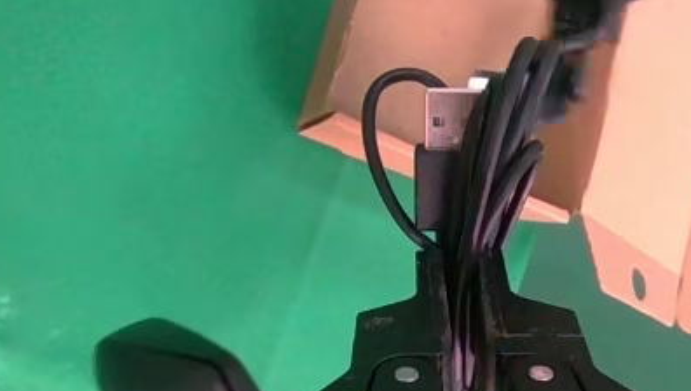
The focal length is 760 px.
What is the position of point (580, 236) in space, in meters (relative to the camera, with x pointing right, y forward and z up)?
(0.178, 0.561, -0.031)

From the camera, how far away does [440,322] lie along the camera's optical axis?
12.9 cm

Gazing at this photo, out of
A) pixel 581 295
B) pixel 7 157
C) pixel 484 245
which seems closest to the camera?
pixel 484 245

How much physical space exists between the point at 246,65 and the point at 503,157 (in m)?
0.314

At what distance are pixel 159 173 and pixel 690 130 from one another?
362 mm

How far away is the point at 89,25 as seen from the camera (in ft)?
1.358

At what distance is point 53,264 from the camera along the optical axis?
40.4 centimetres

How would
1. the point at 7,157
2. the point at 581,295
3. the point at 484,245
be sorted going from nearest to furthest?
1. the point at 484,245
2. the point at 7,157
3. the point at 581,295

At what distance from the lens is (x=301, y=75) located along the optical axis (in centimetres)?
45.7

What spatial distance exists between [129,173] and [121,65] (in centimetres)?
5.6

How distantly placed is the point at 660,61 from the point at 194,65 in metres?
0.309

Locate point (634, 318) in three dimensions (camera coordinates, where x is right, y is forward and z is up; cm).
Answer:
(23.2, 58.5, -9.8)

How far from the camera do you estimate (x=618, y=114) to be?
0.495m

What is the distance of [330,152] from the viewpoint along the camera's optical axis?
0.463 m

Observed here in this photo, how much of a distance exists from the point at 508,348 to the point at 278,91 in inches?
13.76

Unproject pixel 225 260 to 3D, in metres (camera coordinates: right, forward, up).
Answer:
(-0.066, 0.438, -0.038)

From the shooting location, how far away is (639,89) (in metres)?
0.504

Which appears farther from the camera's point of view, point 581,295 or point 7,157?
point 581,295

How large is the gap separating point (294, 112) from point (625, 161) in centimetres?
22.1

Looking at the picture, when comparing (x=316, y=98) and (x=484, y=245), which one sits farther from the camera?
(x=316, y=98)

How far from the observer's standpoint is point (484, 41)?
483 mm

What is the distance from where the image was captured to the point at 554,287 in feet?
1.803
